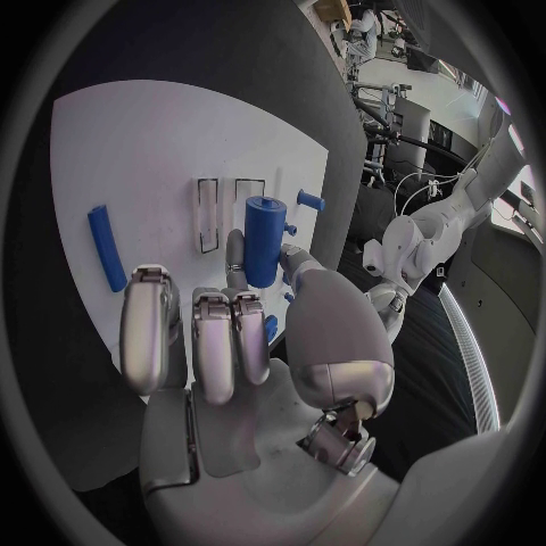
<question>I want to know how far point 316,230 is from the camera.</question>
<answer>Roughly 35.6 centimeters.</answer>
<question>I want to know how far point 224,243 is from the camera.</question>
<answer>Roughly 14.9 centimeters.</answer>
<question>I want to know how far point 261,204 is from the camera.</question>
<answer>Roughly 11.0 centimeters.</answer>
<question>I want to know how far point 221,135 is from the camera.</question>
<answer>Roughly 11.6 centimeters.</answer>
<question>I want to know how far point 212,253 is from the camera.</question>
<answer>Roughly 15.7 centimeters.</answer>
